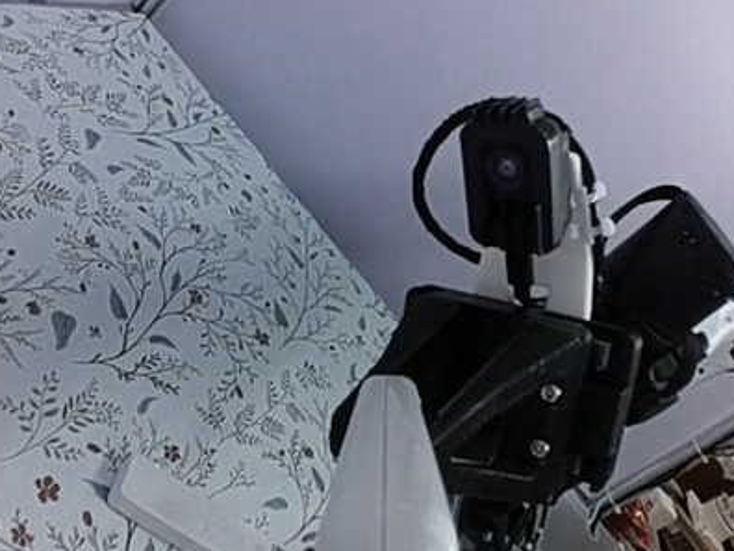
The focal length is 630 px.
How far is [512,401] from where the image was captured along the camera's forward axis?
0.198m

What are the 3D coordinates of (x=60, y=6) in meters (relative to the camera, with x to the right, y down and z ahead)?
(-0.358, -0.308, 0.629)

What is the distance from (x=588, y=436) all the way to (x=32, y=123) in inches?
19.76

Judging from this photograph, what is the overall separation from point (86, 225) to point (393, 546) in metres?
0.478

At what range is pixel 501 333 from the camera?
230 mm

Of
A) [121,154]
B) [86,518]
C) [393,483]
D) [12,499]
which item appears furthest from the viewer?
[121,154]

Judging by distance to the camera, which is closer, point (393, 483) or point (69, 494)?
point (393, 483)

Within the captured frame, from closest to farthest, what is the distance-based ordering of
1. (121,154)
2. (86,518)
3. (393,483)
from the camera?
(393,483)
(86,518)
(121,154)

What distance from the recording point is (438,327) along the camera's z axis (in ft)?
0.728

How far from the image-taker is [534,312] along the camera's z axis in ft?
0.747

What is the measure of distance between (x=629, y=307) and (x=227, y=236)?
44.8 centimetres

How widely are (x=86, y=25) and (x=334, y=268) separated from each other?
1.391ft

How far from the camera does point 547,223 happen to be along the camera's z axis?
216 millimetres

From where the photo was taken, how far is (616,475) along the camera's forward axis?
893 millimetres

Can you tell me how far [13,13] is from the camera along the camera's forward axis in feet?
1.815

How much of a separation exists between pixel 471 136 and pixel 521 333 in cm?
7.1

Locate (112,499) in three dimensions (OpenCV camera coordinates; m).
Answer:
(-0.154, 0.135, 0.345)

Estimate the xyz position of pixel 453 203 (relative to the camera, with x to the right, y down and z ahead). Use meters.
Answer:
(0.111, -0.093, 0.806)

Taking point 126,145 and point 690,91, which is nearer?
point 126,145

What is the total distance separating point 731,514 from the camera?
1269 millimetres

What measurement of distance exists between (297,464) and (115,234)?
0.244m

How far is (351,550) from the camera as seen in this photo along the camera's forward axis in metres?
0.069

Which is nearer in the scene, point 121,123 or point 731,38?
point 121,123
